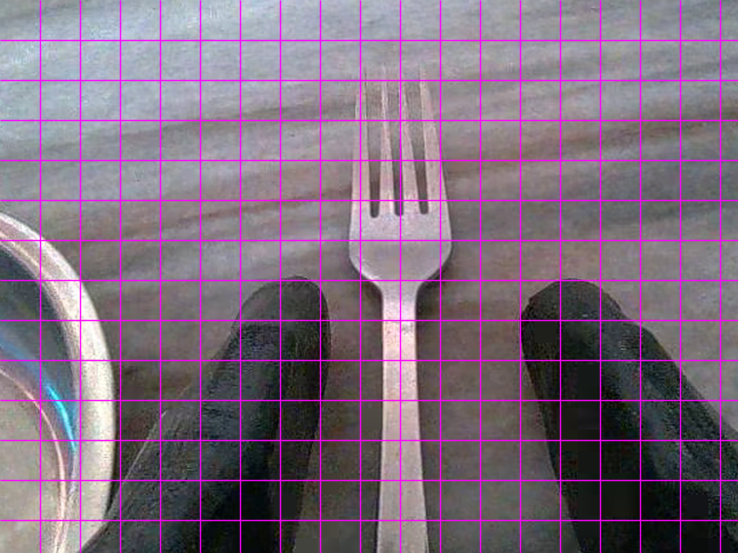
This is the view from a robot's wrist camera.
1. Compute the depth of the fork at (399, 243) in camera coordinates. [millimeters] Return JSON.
{"answer_mm": 115}
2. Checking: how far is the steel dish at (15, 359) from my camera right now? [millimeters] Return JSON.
{"answer_mm": 106}
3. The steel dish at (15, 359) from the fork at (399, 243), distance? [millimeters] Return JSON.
{"answer_mm": 77}
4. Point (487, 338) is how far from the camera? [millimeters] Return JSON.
{"answer_mm": 101}
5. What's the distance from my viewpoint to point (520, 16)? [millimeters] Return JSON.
{"answer_mm": 162}
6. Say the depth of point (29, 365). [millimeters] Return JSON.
{"answer_mm": 104}
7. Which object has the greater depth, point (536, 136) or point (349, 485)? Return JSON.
{"answer": "point (536, 136)"}
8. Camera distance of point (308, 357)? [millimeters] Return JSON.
{"answer_mm": 95}
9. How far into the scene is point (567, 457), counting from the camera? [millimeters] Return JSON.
{"answer_mm": 83}
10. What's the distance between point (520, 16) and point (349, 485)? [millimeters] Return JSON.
{"answer_mm": 142}
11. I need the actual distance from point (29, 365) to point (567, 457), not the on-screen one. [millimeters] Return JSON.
{"answer_mm": 96}
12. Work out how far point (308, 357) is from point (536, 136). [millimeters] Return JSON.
{"answer_mm": 78}
